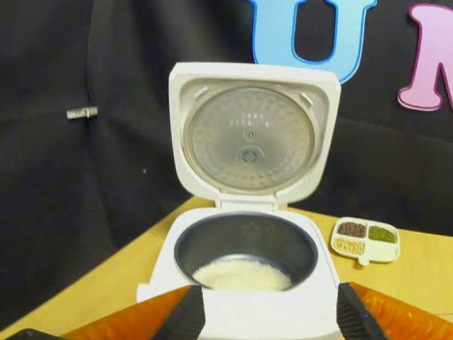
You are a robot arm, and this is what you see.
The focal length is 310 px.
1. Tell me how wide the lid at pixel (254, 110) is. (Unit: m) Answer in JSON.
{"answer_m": 0.241}
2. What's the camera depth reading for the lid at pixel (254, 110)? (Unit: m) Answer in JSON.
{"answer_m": 0.442}
